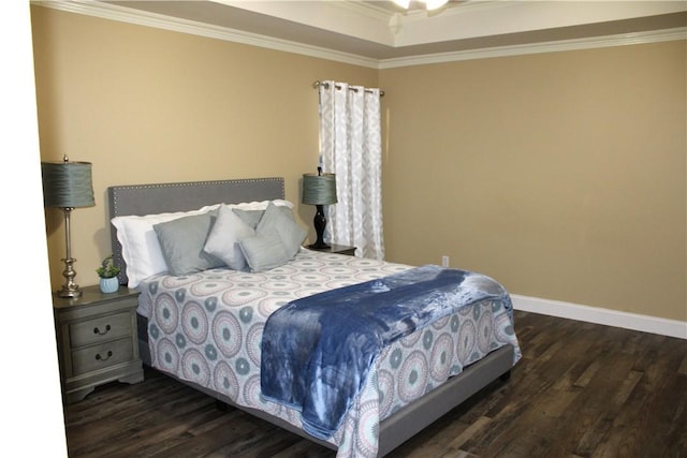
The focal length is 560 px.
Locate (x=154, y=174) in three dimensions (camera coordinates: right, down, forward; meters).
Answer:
(-1.41, -0.41, 4.13)

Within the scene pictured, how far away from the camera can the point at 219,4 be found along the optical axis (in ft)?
12.2

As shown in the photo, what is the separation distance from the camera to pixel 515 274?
17.5 feet

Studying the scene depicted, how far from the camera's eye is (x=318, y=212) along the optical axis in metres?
5.16

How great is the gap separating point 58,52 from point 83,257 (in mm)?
1339

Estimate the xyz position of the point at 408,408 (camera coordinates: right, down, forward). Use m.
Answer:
(0.32, 0.89, 2.77)

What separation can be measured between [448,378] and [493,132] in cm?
294

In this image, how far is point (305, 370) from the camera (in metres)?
2.65

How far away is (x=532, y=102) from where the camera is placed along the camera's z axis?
5051 mm

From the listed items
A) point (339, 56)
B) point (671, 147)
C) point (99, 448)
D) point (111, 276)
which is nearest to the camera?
point (99, 448)

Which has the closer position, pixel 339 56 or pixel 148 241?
pixel 148 241

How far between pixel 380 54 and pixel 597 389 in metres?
3.69

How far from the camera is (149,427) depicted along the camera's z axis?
3.06m

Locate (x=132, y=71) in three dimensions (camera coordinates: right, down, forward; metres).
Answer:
(-1.49, -1.12, 3.93)

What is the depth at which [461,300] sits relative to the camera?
3162 millimetres

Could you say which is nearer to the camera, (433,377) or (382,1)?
(433,377)

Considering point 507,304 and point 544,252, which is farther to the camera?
point 544,252

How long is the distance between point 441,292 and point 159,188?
2.20 metres

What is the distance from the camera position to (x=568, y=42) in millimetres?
4770

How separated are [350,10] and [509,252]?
105 inches

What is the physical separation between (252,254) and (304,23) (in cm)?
189

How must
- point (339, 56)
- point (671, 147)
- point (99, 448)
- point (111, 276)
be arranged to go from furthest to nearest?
point (339, 56) → point (671, 147) → point (111, 276) → point (99, 448)

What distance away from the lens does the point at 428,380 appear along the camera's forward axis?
2.94 meters
